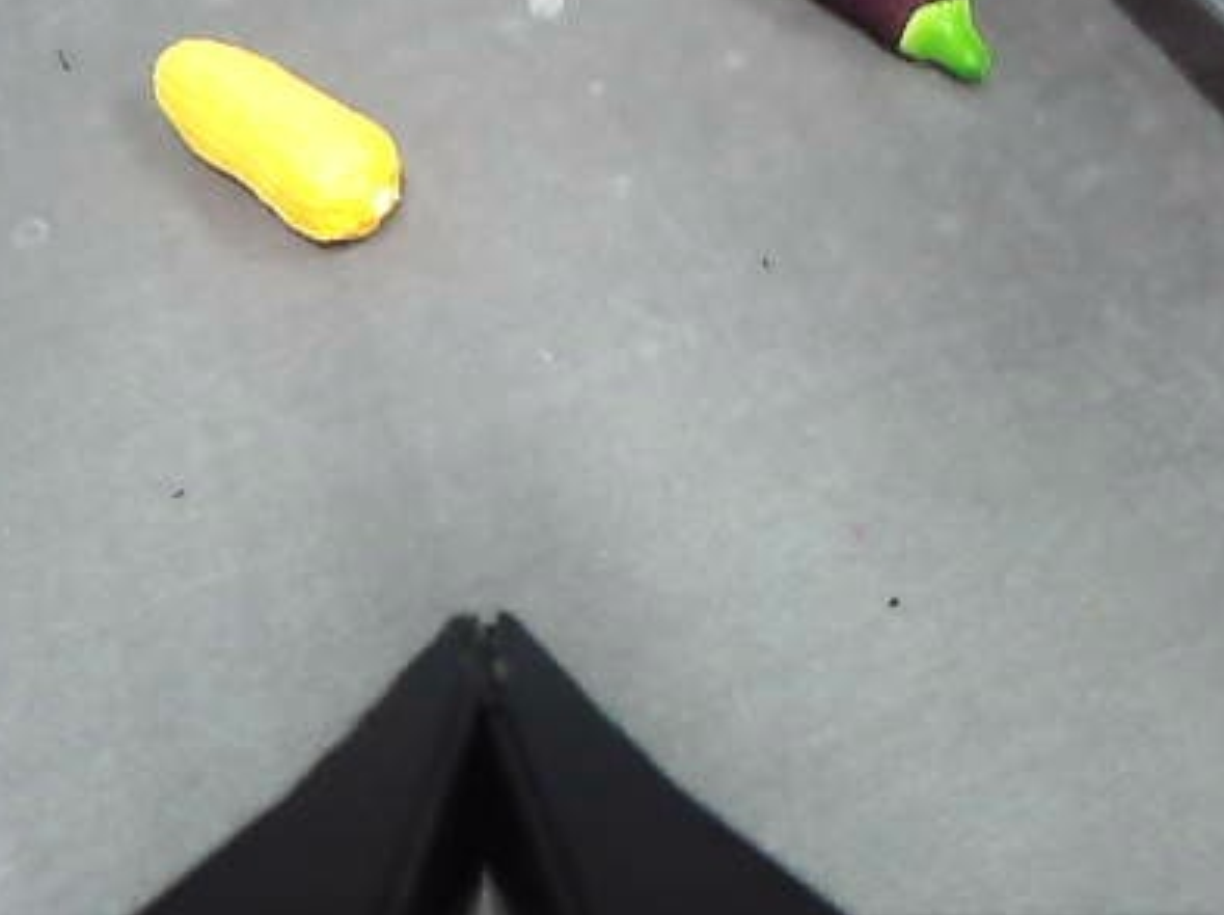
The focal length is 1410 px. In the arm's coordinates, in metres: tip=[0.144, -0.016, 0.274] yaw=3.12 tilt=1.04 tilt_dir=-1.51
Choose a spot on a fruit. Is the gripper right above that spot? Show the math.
Fruit: pixel (278, 141)
Going straight down, the gripper lands: below the image
Offset right in the image ~ -0.108 m
Offset up in the image ~ 0.336 m
Image right, in the arm's axes = (cos(yaw), sin(yaw)) = (cos(3.12), sin(3.12)) = (-1.000, 0.022)
Image up, in the arm's axes = (-sin(yaw), cos(yaw)) = (-0.022, -1.000)
Move = offset right * image right + offset up * image up = -0.108 * (-1.000, 0.022) + 0.336 * (-0.022, -1.000) = (0.101, -0.338) m
New position = tip + move = (0.144, -0.016) + (0.101, -0.338) = (0.245, -0.354) m
Length of the move = sqrt(0.101**2 + (-0.338)**2) = 0.353 m
Lined up (within 0.02 m)? 0.353 >= 0.02, so no
